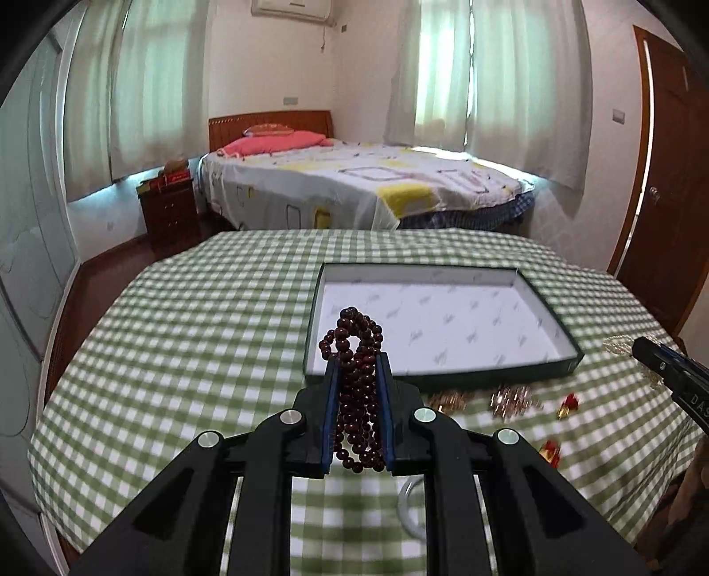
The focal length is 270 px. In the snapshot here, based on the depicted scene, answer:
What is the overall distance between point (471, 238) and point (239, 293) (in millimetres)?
537

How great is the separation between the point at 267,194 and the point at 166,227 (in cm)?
126.8

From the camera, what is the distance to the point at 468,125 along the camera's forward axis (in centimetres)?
157.5

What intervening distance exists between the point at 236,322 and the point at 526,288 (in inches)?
17.39

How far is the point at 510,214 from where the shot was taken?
4.418ft

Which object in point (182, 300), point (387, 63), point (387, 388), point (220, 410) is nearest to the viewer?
point (387, 388)

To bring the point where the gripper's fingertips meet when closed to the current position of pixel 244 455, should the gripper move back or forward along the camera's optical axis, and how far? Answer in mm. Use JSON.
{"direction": "back", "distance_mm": 68}

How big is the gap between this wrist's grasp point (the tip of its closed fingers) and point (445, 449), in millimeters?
74

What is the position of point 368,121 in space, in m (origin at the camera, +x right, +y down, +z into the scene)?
(0.098, -1.703, 2.250)

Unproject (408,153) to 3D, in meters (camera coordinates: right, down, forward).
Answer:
(0.338, -0.958, 1.625)

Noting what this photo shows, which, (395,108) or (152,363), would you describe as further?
(395,108)

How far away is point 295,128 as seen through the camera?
7.658 ft

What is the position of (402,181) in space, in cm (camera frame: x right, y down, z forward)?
(13.4, -35.2, 77.5)

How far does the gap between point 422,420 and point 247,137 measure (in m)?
2.427

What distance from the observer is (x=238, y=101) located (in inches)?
72.95

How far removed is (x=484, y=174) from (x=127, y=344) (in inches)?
64.91

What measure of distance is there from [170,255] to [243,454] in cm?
206.4

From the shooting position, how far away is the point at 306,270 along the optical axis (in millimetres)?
449

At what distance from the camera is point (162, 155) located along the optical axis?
61.94 inches

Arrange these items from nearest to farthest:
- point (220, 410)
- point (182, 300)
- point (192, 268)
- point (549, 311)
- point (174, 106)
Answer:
point (220, 410)
point (549, 311)
point (182, 300)
point (192, 268)
point (174, 106)

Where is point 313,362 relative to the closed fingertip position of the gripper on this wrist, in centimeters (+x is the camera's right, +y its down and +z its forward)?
(-4.7, 3.4, 14.4)

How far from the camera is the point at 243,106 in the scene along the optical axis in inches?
75.36

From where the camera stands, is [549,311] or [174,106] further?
[174,106]

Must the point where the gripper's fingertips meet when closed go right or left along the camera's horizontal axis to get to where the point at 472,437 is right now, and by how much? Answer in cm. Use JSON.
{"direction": "right", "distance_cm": 3.4}

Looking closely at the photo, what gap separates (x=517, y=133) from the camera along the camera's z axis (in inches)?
50.56

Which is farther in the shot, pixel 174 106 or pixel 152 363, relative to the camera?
pixel 174 106

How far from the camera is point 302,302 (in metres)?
0.379
